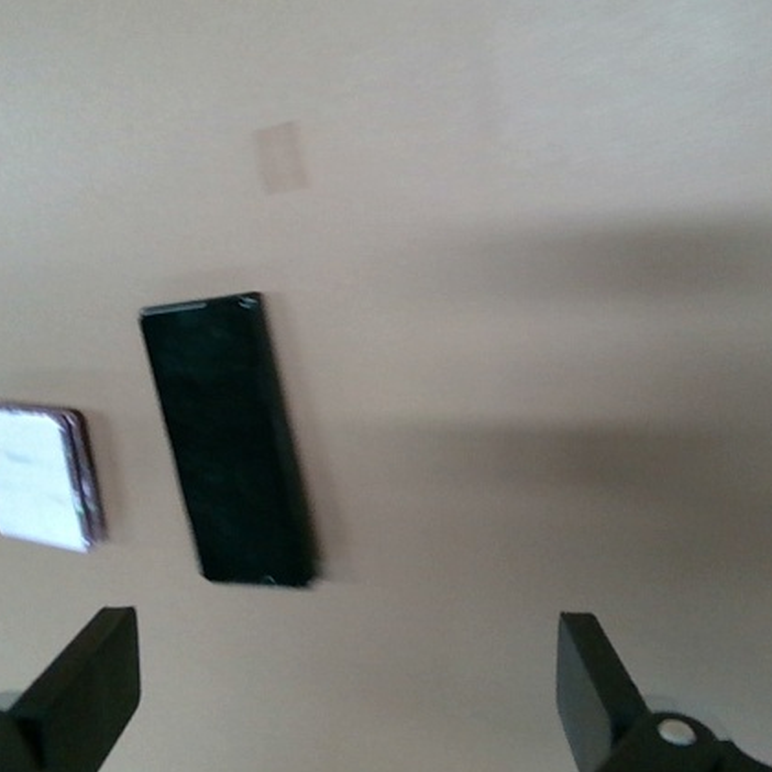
Prompt: Guess how far the long phone near [231, 442] is from the lens.
Response: 14.3 inches

Prompt: Give the two-axis move, ignoring depth, that centers the gripper on the long phone near [231, 442].
Response: 2.9 inches left, 0.1 inches up

